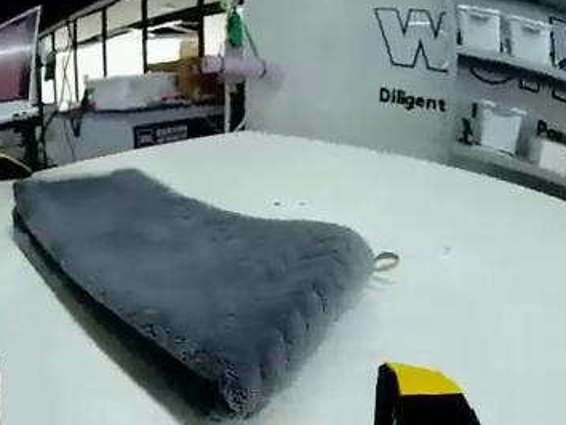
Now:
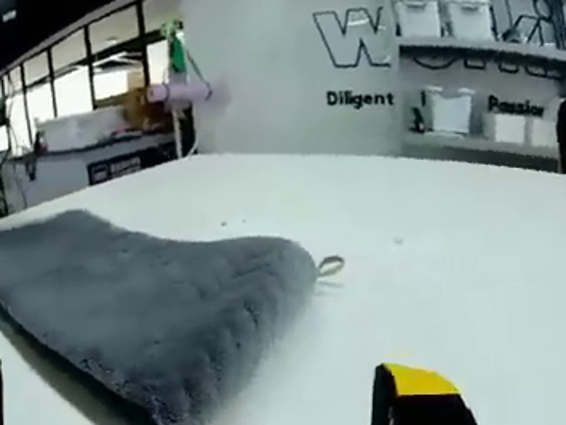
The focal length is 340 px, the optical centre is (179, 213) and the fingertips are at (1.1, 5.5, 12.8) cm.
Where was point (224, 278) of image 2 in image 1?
[291, 260]
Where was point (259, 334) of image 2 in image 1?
[325, 319]
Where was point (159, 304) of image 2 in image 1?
[222, 278]
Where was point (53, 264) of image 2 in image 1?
[109, 222]
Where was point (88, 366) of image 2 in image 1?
[153, 332]
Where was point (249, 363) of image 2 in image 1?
[310, 348]
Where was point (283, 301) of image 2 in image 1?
[348, 290]
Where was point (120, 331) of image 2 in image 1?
[184, 301]
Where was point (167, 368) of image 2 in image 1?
[242, 342]
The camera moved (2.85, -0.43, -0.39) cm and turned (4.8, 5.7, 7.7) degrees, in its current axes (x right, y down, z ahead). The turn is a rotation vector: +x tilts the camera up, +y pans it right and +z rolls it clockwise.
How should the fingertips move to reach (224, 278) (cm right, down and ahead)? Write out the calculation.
Match in image 1: (291, 260)
Lens distortion: too large to triangulate
Depth by eye ≈ 22.6 cm
Right of the camera = (x - centre x) × depth / focal length = (224 - 179) × 22.6 / 340 = 3.0 cm
Down from the camera = (y - centre y) × depth / focal length = (278 - 213) × 22.6 / 340 = 4.3 cm
From the fingertips = (right, down, depth) - fingertips = (3.0, 4.3, 22.6) - (1.1, 5.5, 12.8) = (1.9, -1.2, 9.8) cm
If I closed now, would that point be between the fingertips? no
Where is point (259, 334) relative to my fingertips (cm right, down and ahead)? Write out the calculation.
Match in image 1: (325, 319)
Lens distortion: too large to triangulate
Depth by eye ≈ 18.3 cm
Right of the camera ≈ 4.6 cm
Down from the camera ≈ 7.0 cm
From the fingertips = (right, down, depth) - fingertips = (4.6, 7.0, 18.3) - (1.1, 5.5, 12.8) = (3.5, 1.5, 5.5) cm
If I closed now, would that point be between the fingertips? no
